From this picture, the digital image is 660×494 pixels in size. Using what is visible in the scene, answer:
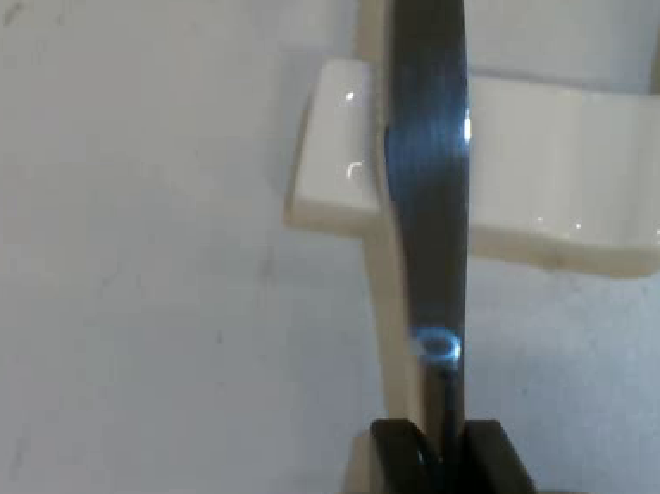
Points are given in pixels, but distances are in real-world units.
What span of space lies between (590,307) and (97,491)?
11.1 centimetres

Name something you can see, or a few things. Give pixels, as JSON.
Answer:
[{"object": "table knife", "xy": [426, 147]}]

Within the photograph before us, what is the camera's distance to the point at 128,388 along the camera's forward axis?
22.4 cm

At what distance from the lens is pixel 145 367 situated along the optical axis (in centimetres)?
22.5

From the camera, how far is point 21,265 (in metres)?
0.233

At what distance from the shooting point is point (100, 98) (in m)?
0.240

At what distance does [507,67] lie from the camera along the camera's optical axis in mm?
232

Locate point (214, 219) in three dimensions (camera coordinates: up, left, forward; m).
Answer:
(0.006, 0.026, 0.231)

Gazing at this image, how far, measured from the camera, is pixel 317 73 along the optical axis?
22.0cm

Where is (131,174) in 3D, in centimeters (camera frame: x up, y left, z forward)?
(1.7, 4.5, 23.5)

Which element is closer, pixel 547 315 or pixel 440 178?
pixel 440 178

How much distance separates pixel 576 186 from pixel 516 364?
3.8 cm

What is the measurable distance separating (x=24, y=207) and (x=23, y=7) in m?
0.049

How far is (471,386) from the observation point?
21.7cm

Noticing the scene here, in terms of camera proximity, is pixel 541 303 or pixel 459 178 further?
pixel 541 303

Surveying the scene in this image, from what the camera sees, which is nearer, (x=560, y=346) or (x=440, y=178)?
(x=440, y=178)

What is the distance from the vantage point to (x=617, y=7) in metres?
0.232

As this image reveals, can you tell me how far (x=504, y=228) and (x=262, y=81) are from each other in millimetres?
66
